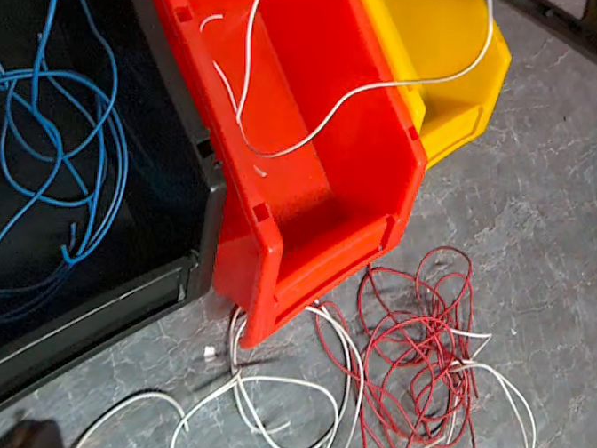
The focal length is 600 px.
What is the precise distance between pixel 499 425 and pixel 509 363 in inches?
1.70

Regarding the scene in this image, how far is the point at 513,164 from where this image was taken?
519 millimetres

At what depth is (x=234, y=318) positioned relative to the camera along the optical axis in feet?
1.104

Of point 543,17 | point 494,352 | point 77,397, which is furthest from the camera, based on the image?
point 494,352

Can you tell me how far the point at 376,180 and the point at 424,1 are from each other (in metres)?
0.157

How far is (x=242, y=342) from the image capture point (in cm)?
31.1

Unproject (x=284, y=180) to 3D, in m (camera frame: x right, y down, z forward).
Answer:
(-0.007, -0.027, 0.370)

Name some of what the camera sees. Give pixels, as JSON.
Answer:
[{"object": "blue cables", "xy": [37, 78]}]

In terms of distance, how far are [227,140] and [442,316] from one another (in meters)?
0.234

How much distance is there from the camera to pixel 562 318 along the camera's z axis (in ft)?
1.700

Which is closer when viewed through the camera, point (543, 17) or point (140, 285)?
point (543, 17)

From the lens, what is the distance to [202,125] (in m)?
0.254

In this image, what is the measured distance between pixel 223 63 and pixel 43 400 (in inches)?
7.27

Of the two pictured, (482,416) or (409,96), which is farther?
(482,416)

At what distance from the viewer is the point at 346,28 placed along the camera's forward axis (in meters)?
0.330

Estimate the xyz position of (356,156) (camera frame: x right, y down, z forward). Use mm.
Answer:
(36, -40, 362)

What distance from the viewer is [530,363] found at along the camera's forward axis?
18.91 inches

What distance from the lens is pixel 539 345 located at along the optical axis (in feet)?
1.616
